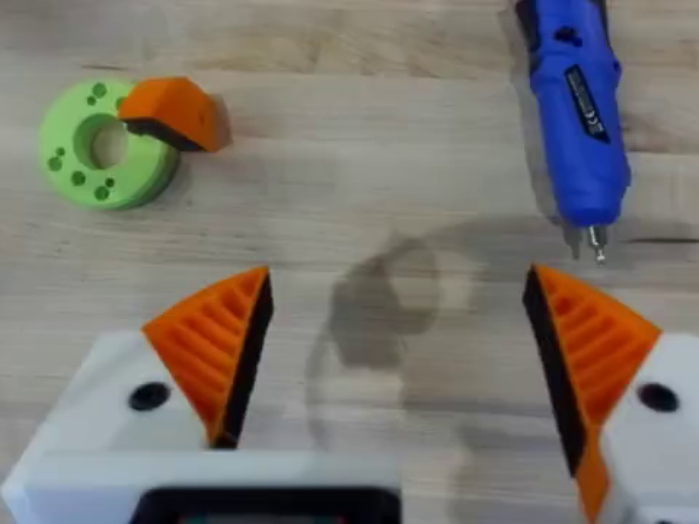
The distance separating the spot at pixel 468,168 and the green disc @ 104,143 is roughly 25.3 cm.
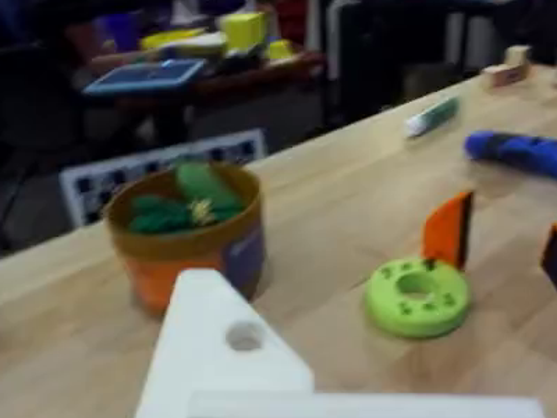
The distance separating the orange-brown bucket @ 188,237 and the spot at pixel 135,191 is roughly 12.5 cm.
